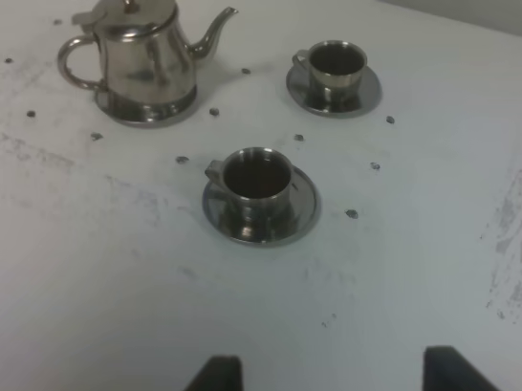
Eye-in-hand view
Q1. left or right of the gripper, the teapot at (144, 56)?
A1. Left.

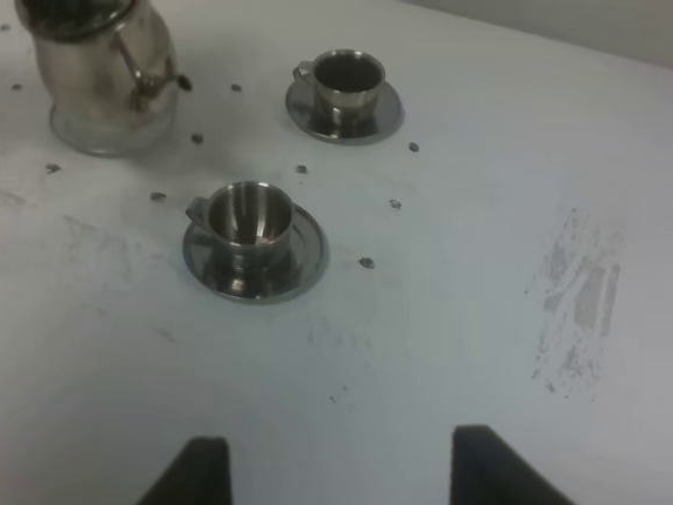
Q2. left or right of the gripper, the teapot at (109, 69)?
A2. Left.

